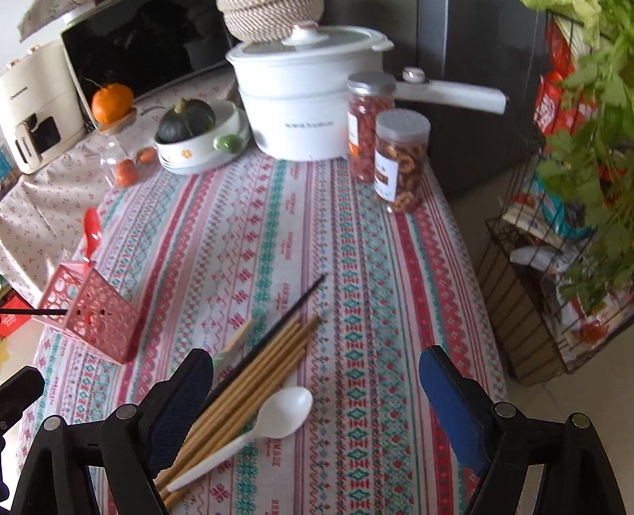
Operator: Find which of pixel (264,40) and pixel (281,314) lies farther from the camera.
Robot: Pixel (264,40).
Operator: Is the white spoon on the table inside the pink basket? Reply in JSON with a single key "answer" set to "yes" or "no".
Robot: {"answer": "no"}
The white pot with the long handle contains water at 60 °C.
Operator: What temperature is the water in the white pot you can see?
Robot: The water in the white pot is at 60 °C.
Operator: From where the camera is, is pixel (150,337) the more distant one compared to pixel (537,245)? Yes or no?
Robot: No.
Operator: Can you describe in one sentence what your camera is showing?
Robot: A gripper is held over a table with a patterned striped cloth, on which lie a bundle of chopsticks and a white spoon, with a pink basket, two jars, a white pot and a bowl holding a dark green squash further back.
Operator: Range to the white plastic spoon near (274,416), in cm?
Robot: 22.4cm.
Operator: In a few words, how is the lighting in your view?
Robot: Soft and fairly even indoor light.
